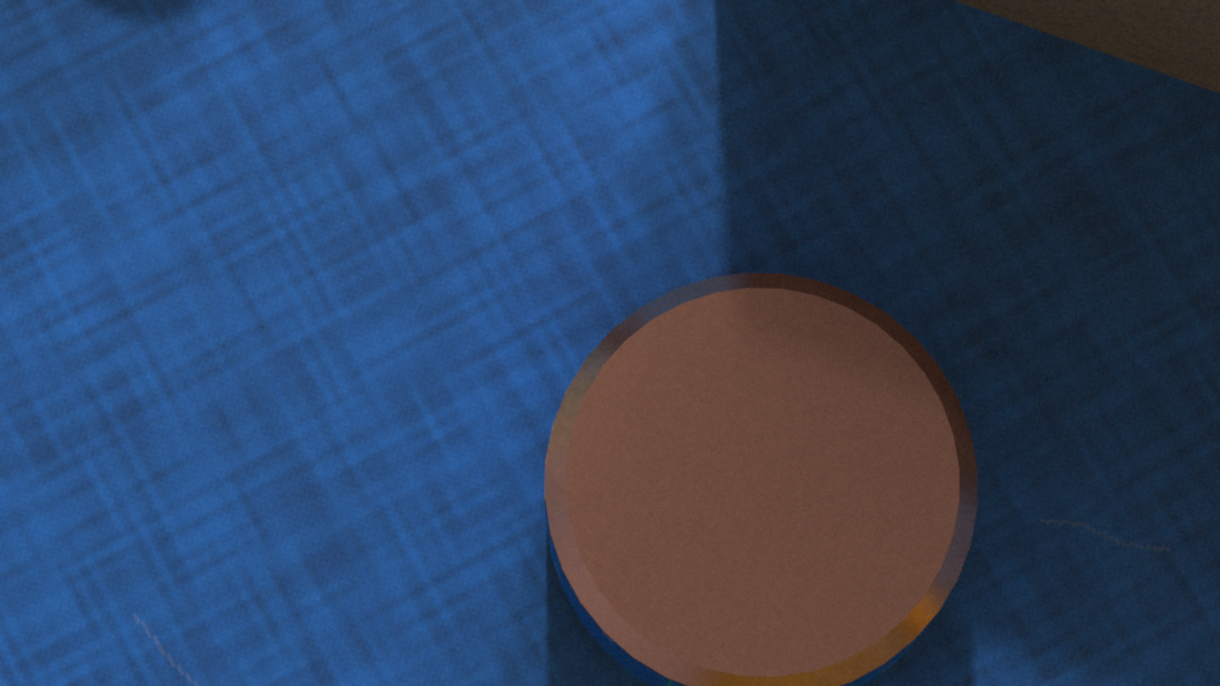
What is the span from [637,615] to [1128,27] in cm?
16.0

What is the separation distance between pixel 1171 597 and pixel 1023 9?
4.96 inches

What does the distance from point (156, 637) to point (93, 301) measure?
0.235 ft

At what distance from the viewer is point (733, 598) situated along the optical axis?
2.161 feet

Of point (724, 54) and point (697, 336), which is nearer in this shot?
point (697, 336)

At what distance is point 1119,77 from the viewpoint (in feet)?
2.356

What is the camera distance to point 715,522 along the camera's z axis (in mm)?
662

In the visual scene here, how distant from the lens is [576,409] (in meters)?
0.667

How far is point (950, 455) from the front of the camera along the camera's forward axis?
66.5 cm

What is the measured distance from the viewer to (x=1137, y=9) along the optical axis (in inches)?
27.07

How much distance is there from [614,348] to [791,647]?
68mm

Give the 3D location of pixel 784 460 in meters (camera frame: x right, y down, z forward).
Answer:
(0.034, 0.023, 0.665)

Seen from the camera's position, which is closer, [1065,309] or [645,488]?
[645,488]

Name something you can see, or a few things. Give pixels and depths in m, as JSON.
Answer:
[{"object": "can", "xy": [759, 487], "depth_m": 0.663}]

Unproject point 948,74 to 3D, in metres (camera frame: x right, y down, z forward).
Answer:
(0.071, -0.057, 0.718)

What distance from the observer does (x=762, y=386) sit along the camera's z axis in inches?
26.29

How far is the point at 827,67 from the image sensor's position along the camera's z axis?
2.356 ft

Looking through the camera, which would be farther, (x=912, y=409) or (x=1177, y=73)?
(x=1177, y=73)
